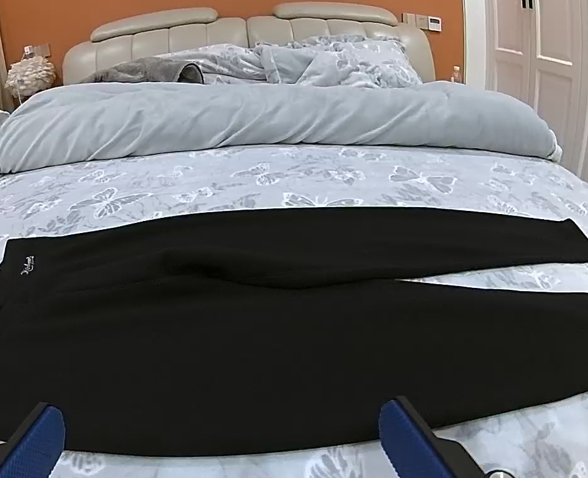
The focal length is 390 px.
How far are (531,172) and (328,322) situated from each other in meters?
0.83

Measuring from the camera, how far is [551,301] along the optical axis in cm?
38.4

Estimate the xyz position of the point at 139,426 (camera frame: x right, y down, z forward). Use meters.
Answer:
(-0.110, 0.136, 0.242)

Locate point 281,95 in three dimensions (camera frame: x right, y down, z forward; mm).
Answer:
(-20, -375, 973)

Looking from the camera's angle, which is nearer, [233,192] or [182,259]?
[182,259]

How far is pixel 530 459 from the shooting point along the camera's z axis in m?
0.22

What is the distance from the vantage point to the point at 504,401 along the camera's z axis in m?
0.27

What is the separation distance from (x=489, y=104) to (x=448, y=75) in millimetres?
1260

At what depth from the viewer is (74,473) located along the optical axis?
20.4cm

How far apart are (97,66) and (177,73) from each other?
675 millimetres

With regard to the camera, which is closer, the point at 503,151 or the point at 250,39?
the point at 503,151

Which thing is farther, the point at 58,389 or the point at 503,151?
the point at 503,151

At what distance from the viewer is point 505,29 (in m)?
1.83

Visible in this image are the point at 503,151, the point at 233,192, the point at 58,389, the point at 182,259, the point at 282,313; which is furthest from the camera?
the point at 503,151

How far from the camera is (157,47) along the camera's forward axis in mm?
1599

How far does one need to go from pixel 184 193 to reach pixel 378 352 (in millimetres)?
476

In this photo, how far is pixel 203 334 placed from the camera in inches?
12.92

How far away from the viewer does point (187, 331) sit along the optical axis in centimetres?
32.9

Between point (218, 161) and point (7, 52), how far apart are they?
199.9 centimetres

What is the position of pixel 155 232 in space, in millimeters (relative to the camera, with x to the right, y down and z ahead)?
(-182, -11, 493)

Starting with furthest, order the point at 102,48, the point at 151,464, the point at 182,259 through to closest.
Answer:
1. the point at 102,48
2. the point at 182,259
3. the point at 151,464

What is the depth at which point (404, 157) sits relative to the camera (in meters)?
0.89

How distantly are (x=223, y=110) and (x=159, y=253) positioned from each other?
64.4cm
